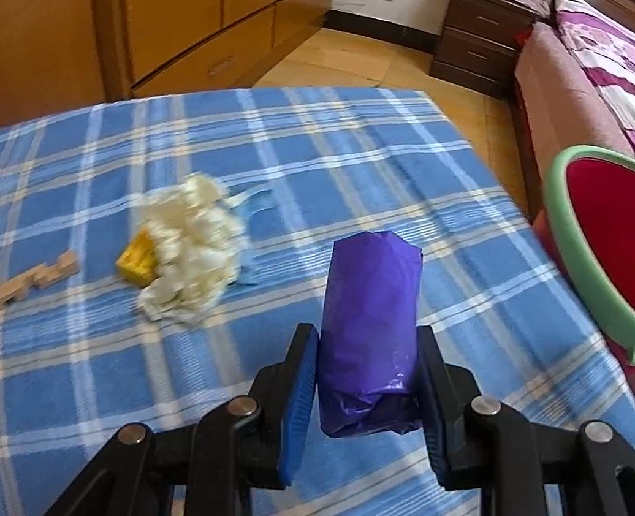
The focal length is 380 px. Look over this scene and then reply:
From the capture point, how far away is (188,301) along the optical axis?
0.179m

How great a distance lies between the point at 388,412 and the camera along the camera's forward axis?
0.097m

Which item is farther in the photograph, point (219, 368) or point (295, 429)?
point (219, 368)

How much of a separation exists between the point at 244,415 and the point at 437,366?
0.164ft

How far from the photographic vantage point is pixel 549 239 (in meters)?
0.263

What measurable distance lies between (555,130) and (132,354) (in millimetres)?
1192

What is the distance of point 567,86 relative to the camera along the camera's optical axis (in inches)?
34.95

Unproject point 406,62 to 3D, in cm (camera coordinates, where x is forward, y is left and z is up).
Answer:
(174.6, -44.0, 102.2)

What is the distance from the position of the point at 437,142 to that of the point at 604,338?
0.761 ft

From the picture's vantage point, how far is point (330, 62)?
164.2 centimetres

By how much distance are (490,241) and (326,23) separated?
84.72 inches

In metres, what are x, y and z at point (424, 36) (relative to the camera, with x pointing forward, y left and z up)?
(1.806, -0.572, 1.255)

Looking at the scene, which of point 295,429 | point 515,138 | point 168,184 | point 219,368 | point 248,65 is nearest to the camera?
point 295,429

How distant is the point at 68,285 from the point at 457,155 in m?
0.329

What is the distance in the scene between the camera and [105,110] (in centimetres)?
31.2

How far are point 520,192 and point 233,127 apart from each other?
1.193 metres

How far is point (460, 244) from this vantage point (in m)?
0.250

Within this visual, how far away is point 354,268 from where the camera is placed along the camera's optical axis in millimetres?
124

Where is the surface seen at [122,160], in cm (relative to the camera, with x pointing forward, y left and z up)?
(27.2, 16.2, 7.6)

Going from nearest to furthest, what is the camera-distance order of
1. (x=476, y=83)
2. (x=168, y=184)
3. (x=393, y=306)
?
(x=393, y=306), (x=168, y=184), (x=476, y=83)

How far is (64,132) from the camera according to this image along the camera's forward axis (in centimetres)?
28.8

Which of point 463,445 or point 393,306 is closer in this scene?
point 463,445

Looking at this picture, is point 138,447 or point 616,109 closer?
point 138,447
